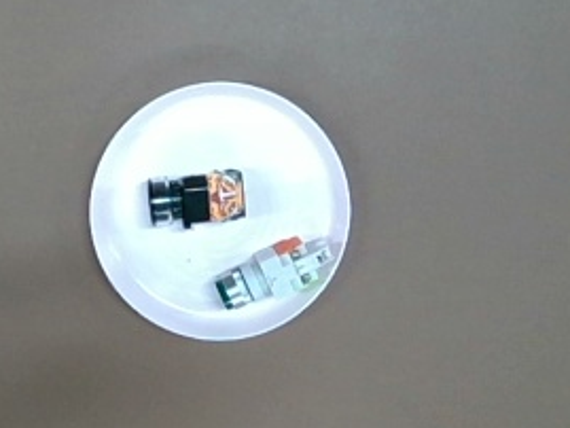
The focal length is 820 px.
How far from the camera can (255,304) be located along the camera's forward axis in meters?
0.594

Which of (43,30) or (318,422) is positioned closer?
(43,30)

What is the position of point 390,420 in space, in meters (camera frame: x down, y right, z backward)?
(0.156, 0.078, -0.639)

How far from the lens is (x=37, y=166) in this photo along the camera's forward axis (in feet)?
1.905

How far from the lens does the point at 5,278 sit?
587mm

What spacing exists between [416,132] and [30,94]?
0.920 ft

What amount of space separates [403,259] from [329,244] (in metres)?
0.060

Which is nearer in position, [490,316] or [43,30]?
[43,30]

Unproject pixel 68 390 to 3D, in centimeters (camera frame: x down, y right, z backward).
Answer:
(13.4, -16.3, -60.3)

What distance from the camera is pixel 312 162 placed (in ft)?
1.987

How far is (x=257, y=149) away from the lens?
600mm

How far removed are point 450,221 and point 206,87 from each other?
203 mm

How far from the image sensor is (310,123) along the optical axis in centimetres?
59.8

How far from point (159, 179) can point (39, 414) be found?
0.202m

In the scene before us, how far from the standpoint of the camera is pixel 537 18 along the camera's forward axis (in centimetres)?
61.7

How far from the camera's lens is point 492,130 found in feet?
2.042

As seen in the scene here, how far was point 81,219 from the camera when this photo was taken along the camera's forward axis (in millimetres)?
590

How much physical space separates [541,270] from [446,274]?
70 mm

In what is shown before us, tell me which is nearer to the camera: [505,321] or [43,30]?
[43,30]

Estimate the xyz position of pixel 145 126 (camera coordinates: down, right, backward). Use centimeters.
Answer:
(-6.3, -10.1, -58.5)

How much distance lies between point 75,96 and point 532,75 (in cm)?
32.9
